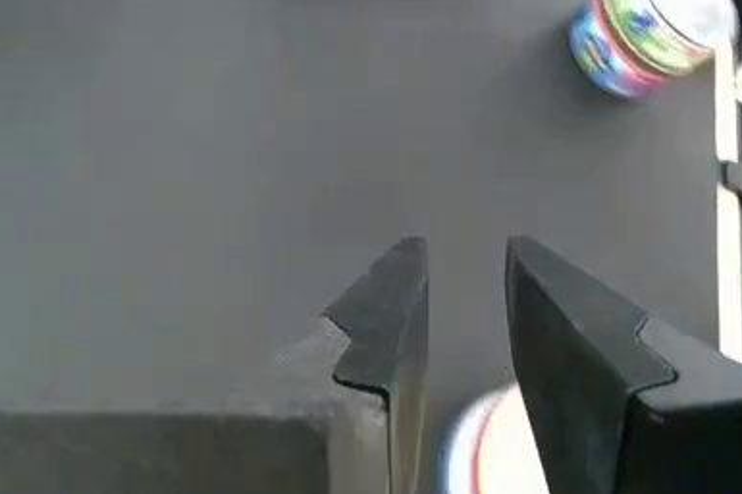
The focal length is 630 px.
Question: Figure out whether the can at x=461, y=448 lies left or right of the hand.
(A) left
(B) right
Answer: B

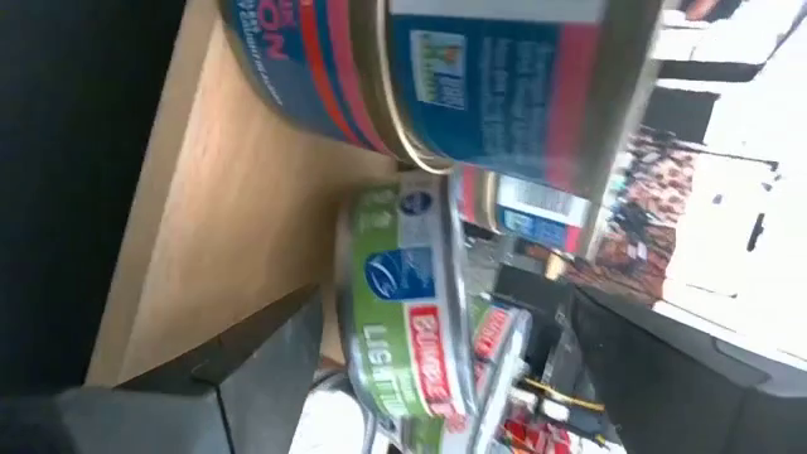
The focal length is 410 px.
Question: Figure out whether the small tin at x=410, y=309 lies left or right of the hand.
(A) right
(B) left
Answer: B

